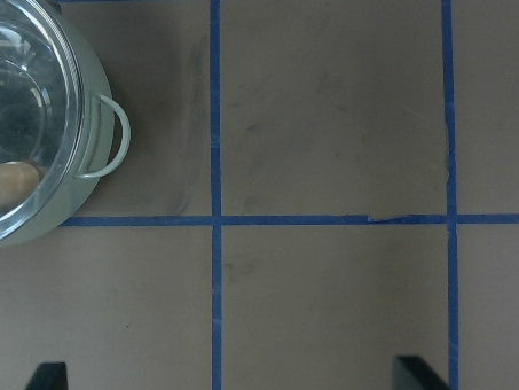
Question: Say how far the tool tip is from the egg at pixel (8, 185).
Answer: 36.4 centimetres

